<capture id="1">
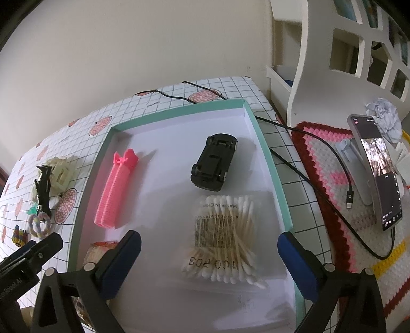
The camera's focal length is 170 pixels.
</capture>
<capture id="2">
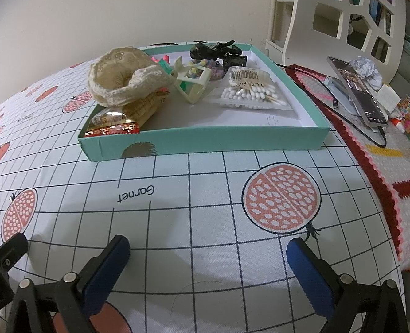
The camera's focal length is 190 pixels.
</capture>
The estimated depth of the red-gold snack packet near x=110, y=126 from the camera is 14 centimeters.
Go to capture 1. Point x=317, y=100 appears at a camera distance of 20 centimeters.
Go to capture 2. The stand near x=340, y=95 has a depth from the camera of 29 centimeters.
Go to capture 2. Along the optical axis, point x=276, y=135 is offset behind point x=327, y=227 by 4 centimeters.
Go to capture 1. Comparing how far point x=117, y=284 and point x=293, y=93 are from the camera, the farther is point x=293, y=93.
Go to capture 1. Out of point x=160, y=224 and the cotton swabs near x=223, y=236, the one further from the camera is point x=160, y=224.
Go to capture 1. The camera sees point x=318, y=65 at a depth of 15 centimeters.
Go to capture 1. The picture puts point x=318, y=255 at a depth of 12 centimeters.
